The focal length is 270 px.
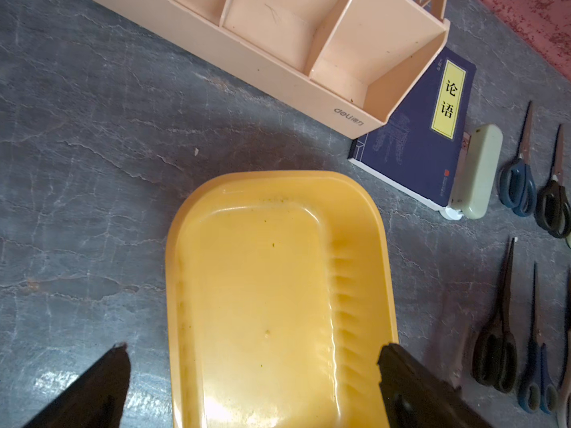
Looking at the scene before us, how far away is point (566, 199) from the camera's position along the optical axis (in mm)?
444

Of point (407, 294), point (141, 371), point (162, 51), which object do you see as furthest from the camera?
point (407, 294)

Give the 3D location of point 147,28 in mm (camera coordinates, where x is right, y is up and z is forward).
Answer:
(-117, 147, 212)

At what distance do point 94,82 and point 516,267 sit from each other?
52.9 centimetres

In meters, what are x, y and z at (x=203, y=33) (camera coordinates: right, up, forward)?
(-0.065, 0.133, 0.202)

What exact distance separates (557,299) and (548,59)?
1.144ft

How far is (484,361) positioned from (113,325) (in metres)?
0.41

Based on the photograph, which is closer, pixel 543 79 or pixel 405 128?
pixel 405 128

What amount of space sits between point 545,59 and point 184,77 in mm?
566

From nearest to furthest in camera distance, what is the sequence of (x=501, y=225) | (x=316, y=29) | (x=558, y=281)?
(x=316, y=29), (x=501, y=225), (x=558, y=281)

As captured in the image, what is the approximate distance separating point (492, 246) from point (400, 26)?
29.4 cm

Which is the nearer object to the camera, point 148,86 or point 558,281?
point 148,86

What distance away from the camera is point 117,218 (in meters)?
0.20

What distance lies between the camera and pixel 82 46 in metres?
0.20

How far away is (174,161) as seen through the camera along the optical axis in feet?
0.72

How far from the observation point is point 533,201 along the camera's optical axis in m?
0.41

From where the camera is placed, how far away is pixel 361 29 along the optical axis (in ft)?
0.79

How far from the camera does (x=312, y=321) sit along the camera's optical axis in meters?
0.27

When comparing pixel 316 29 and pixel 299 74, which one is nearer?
pixel 299 74

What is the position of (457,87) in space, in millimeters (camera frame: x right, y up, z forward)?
(210, 147, 357)

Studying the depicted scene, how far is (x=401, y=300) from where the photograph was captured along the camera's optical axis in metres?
0.31

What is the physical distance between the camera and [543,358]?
0.40 meters

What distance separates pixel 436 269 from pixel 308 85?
0.25 meters
